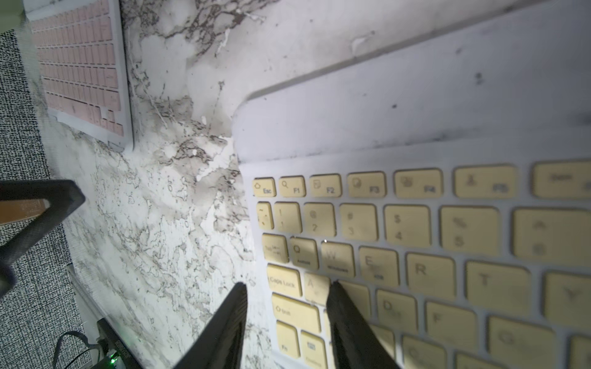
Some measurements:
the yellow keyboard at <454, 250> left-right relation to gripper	right
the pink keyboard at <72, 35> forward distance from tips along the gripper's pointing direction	18 cm
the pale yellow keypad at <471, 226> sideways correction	6 cm right
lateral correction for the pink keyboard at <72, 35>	left
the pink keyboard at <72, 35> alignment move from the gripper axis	22 cm left, then 12 cm up
